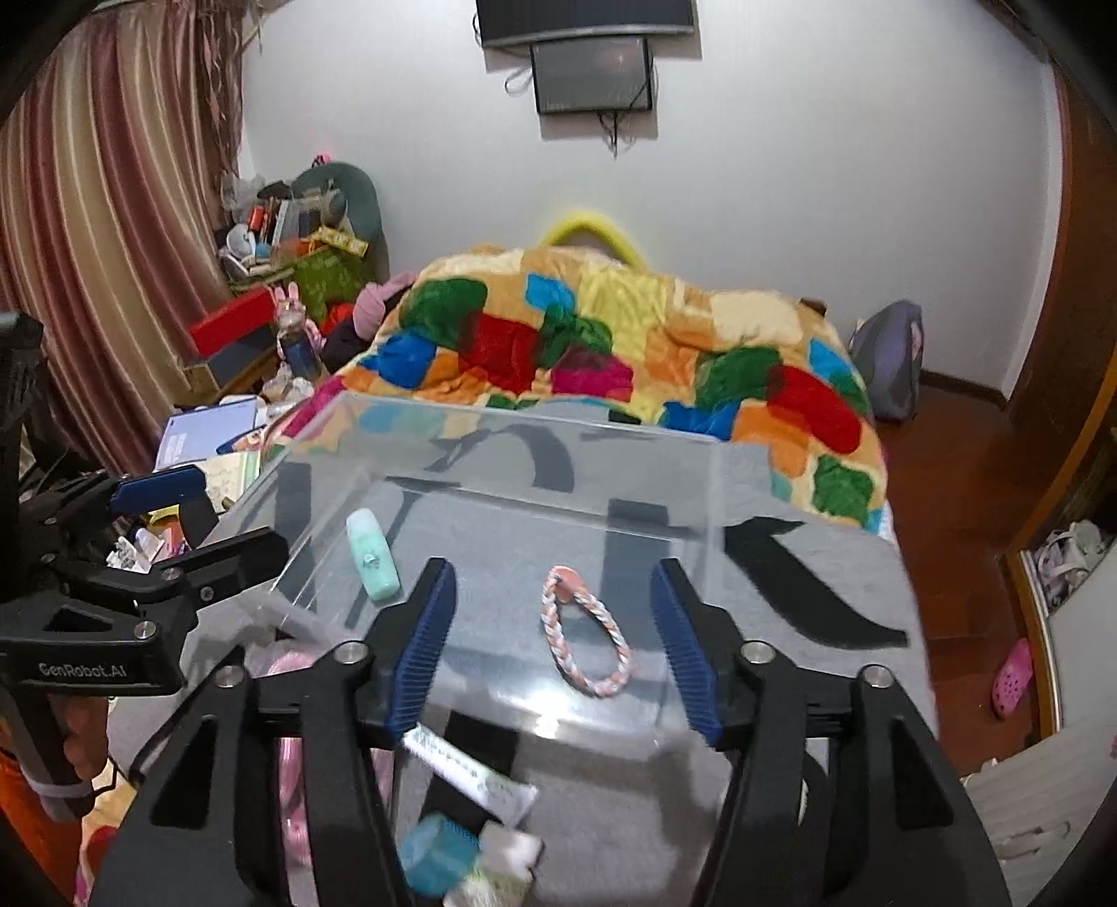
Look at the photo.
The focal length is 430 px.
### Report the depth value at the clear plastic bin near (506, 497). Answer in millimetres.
298 mm

